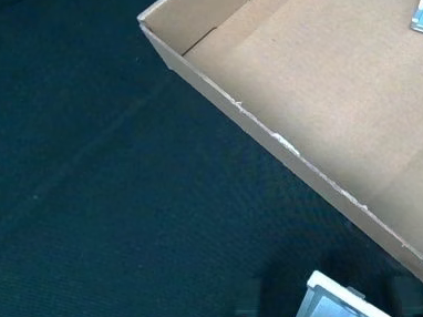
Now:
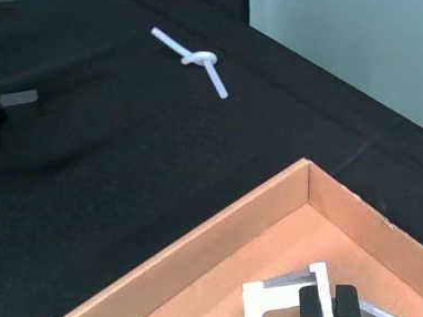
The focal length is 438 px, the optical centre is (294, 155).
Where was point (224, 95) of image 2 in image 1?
out of view
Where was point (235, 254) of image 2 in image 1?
out of view
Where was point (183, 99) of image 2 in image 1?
out of view
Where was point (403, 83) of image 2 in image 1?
out of view
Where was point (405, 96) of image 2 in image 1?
out of view
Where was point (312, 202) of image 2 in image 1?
out of view
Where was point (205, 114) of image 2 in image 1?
out of view
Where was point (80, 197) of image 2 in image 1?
out of view
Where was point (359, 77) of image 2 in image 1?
out of view
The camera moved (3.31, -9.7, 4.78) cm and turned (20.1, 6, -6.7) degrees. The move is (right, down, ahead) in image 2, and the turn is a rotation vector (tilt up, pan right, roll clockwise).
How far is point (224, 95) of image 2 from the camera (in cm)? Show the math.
In image 1: out of view, so can't triangulate
Estimated depth ≈ 39.3 cm
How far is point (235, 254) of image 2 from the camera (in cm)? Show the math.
In image 1: out of view, so can't triangulate
Estimated depth ≈ 27.8 cm
